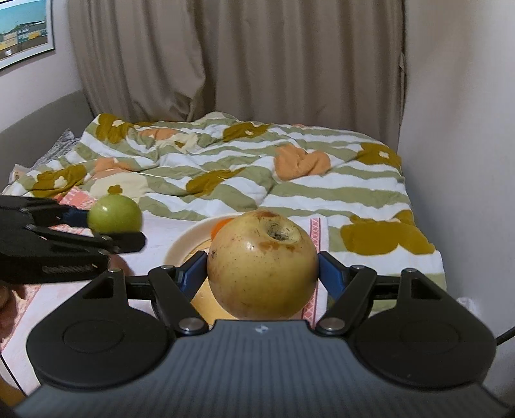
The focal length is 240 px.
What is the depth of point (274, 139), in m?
1.07
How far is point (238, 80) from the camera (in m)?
1.26
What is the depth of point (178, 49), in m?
1.09
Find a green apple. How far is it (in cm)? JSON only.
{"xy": [114, 213], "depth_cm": 17.7}
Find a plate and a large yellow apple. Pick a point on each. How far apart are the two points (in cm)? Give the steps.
Plate: at (180, 248), depth ≈ 33.5 cm
Large yellow apple: at (262, 263), depth ≈ 10.7 cm
Offset across the image ≈ 12.6 cm
Depth offset = 33.5 - 10.7 = 22.8 cm
Distance = √(offset across the image² + depth offset²) = √(12.6² + 22.8²) = 26.0 cm
